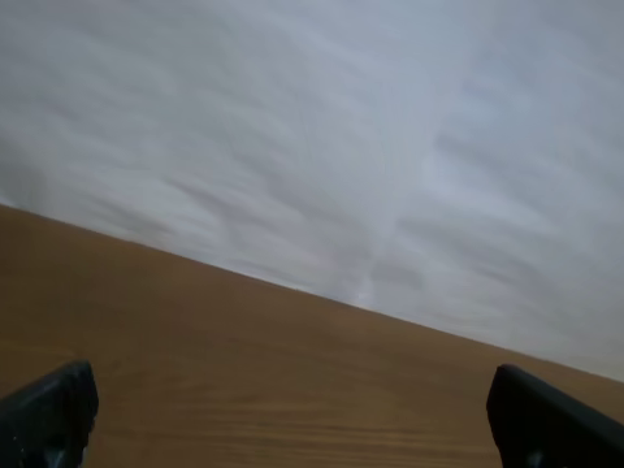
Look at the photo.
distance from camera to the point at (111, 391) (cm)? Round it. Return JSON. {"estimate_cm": 37}
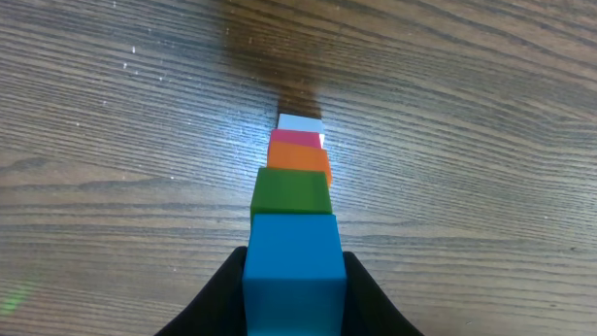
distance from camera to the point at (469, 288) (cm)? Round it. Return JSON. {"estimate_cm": 25}
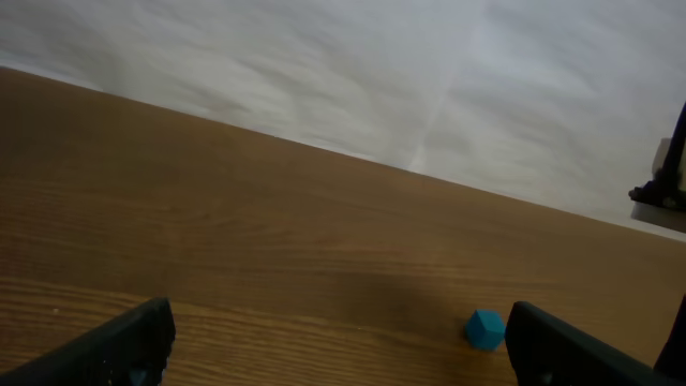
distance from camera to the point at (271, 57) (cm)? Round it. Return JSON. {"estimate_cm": 55}
